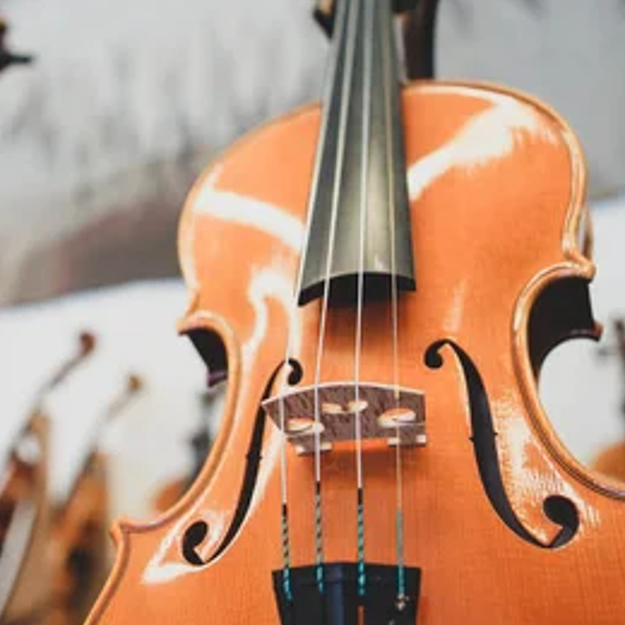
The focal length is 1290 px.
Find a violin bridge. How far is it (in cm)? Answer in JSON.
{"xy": [342, 421], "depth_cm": 37.6}
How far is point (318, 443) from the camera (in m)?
0.376
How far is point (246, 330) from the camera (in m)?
0.435
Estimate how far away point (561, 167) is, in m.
0.444
